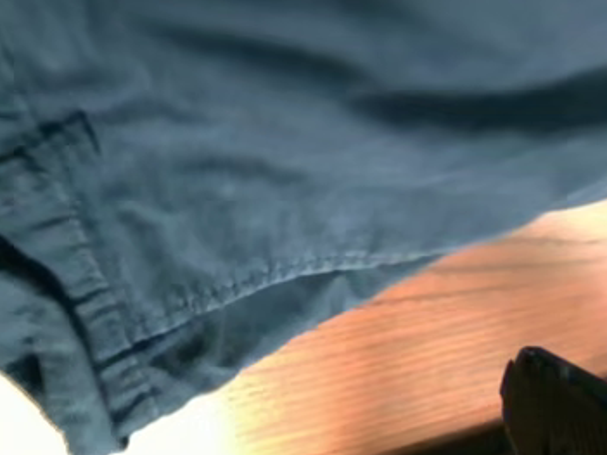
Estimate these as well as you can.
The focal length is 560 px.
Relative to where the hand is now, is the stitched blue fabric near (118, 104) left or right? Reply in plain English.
With respect to the fingers, the stitched blue fabric near (118, 104) is located on the left.
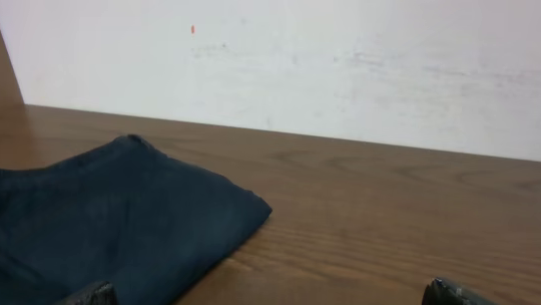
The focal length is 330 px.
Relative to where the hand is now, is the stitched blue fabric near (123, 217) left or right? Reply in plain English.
With respect to the fingers, the stitched blue fabric near (123, 217) is located on the left.
